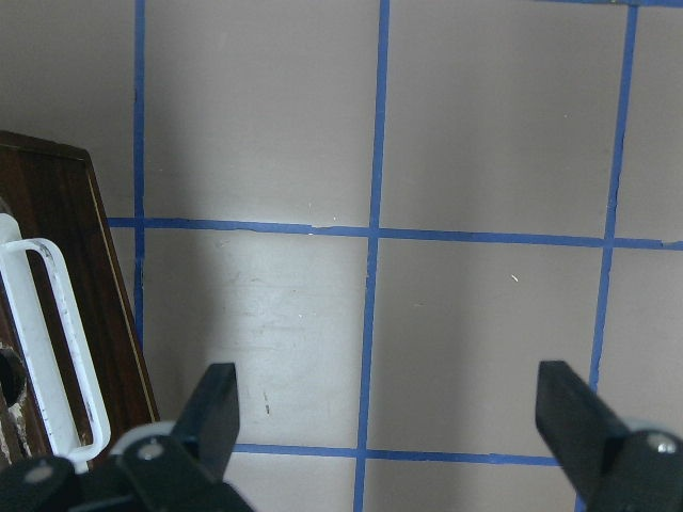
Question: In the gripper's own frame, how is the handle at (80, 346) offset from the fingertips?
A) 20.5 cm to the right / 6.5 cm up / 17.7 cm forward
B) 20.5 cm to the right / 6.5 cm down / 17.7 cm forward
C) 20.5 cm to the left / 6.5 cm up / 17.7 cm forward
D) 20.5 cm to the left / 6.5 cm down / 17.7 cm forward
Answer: D

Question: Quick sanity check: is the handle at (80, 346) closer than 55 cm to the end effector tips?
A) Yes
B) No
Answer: A

